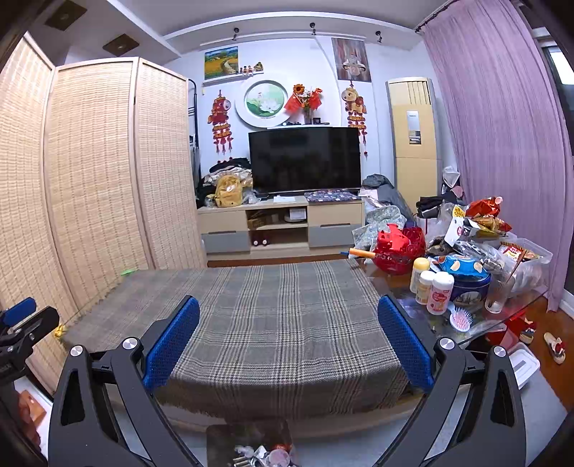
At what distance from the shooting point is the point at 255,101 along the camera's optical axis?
200.6 cm

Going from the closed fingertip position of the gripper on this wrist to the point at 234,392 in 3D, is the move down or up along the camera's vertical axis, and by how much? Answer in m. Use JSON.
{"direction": "down", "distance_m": 0.271}

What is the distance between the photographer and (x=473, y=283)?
42.9 centimetres

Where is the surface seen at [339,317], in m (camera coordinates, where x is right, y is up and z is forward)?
(0.133, -0.201, 0.519)

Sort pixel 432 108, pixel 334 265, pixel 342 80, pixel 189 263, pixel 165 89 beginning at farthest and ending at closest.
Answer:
pixel 342 80 → pixel 432 108 → pixel 189 263 → pixel 165 89 → pixel 334 265

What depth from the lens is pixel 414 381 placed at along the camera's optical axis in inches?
2.45

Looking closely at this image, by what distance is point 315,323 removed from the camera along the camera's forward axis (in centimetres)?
50.5

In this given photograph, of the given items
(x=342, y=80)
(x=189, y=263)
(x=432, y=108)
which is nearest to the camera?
(x=189, y=263)

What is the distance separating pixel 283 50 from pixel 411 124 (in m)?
1.574

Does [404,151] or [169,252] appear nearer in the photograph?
[169,252]

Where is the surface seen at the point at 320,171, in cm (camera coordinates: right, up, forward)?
(32.9, 63.4, 206.7)

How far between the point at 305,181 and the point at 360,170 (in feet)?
1.902

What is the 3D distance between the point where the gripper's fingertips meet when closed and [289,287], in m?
0.566

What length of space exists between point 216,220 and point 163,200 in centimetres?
78.8

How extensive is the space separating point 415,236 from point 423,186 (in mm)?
1407

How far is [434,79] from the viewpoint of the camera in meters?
1.549

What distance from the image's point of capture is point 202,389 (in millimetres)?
348

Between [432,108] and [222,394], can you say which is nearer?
[222,394]

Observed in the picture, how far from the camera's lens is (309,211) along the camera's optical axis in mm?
1797

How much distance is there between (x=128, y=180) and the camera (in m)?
0.822

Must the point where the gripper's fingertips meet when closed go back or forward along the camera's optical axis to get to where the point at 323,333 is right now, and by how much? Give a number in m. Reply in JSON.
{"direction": "forward", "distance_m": 0.341}

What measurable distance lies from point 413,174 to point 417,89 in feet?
2.789

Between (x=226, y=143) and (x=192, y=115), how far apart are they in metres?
0.543

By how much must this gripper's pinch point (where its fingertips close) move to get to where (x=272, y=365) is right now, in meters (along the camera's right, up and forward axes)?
(-0.028, -0.220, 0.260)

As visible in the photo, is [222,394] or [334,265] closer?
[222,394]

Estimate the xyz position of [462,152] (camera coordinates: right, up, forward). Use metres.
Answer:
(1.664, 0.794, 1.484)

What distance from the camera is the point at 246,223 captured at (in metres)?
1.841
